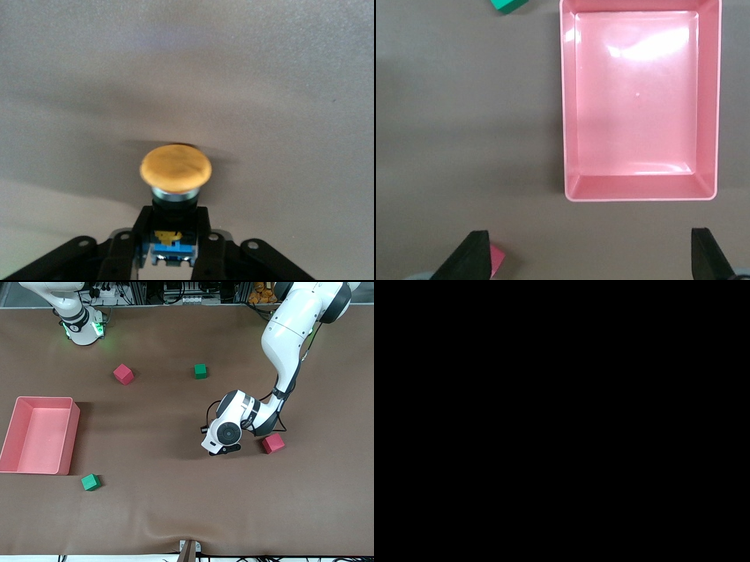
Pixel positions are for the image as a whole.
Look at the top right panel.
Camera view: the pink tray located at (641,1) left or right of the gripper?
right
Can you tell how far the pink tray located at (641,1) is from the camera? Measure in cm.
54.3 cm
wrist view, fingers at the pink tray located at (641,1), up or down?
up
